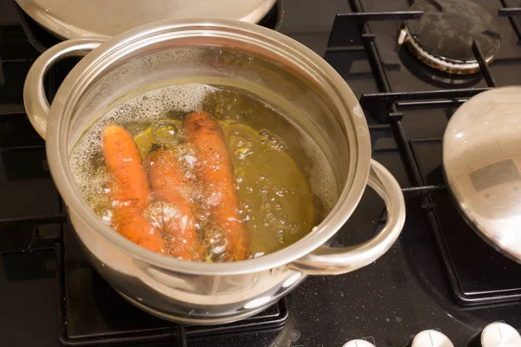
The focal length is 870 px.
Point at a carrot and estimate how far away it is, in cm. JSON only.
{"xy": [219, 181], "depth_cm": 62.8}
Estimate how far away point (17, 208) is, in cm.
64.5
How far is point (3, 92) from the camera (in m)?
0.699
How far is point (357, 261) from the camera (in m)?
0.533
